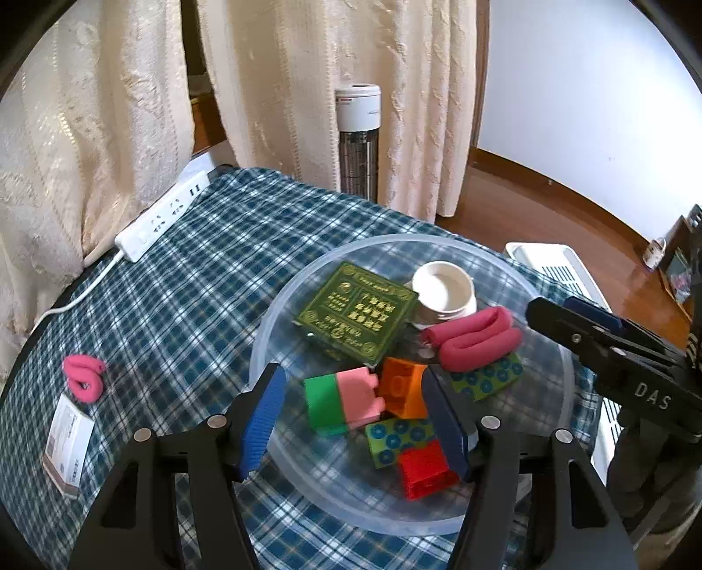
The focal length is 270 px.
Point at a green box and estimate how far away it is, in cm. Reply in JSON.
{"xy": [358, 311], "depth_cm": 18.1}
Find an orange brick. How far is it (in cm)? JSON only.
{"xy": [402, 390], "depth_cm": 14.9}
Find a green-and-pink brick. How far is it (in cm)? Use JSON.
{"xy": [342, 401], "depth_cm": 14.6}
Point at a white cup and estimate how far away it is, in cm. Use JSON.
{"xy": [445, 293], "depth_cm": 21.5}
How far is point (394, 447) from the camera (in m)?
0.142
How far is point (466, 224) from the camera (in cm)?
147.8
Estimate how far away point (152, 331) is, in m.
0.217
